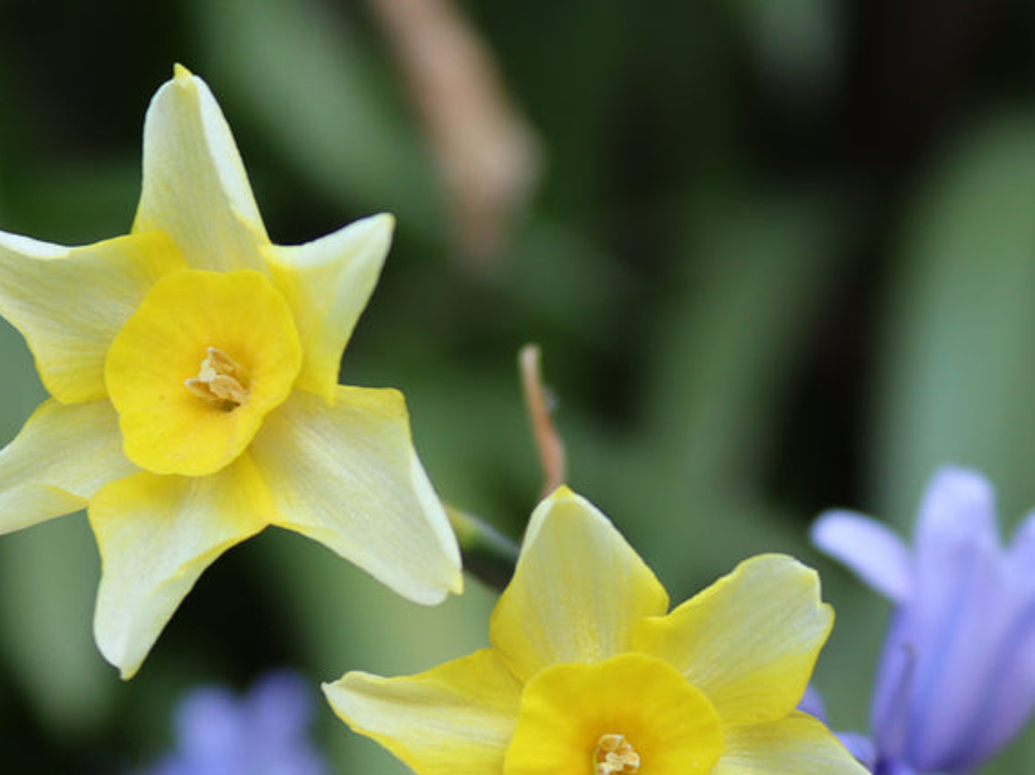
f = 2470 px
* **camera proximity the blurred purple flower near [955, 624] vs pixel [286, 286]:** Pixel [286, 286]
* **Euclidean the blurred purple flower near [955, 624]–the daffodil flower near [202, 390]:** 2.1 in
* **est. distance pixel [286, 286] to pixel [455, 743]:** 1.1 in
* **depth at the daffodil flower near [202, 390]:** 5.9 in
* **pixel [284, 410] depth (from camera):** 5.8 in
